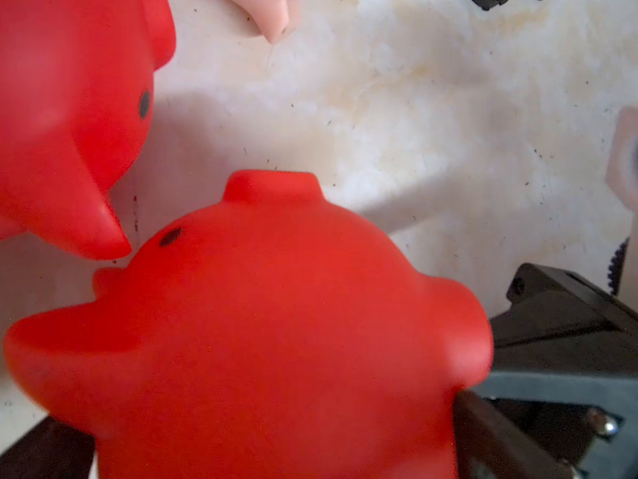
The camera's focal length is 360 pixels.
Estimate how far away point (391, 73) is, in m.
0.204
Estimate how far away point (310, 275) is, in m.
0.081
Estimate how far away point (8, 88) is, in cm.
6.7
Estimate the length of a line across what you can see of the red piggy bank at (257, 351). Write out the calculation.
Actual span ≈ 11.0 cm
Edge pixels: (5, 351), (491, 351)
Span in pixels = 491 - 5 = 486 px
